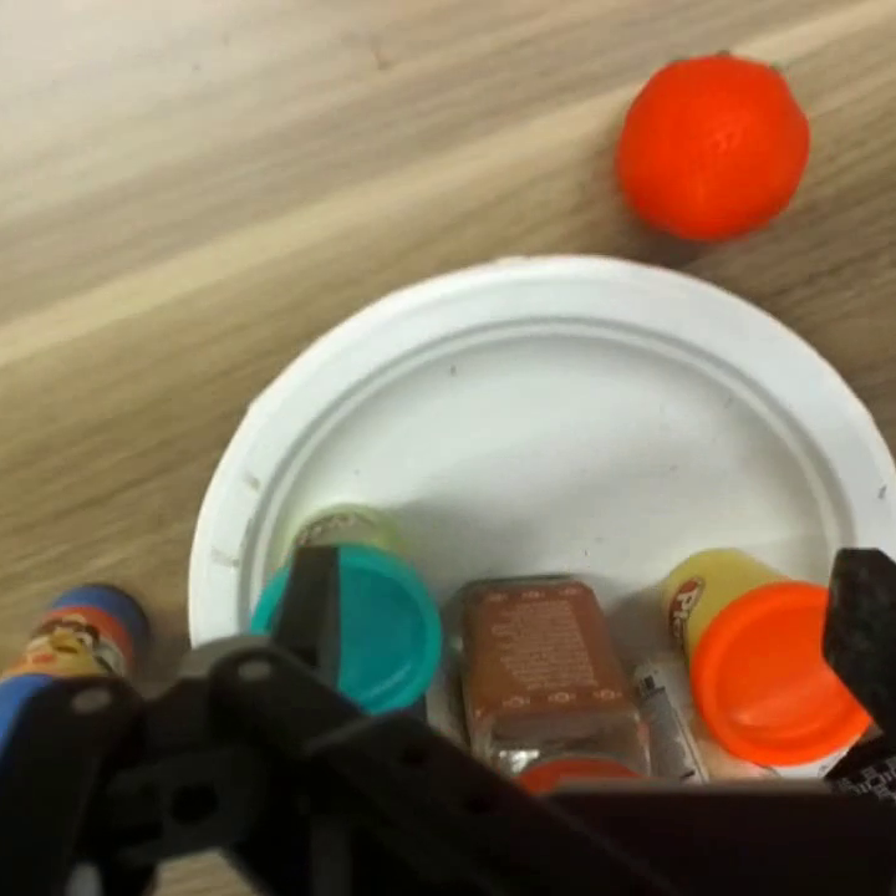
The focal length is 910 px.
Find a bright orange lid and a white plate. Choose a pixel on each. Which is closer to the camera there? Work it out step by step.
Bright orange lid: at (778, 707), depth ≈ 23.8 cm
White plate: at (590, 424), depth ≈ 27.6 cm
Compare the depths: 23.8 < 27.6
Closer to the camera: bright orange lid
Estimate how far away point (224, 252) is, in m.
0.259
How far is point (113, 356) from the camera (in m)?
0.269
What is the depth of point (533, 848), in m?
0.077
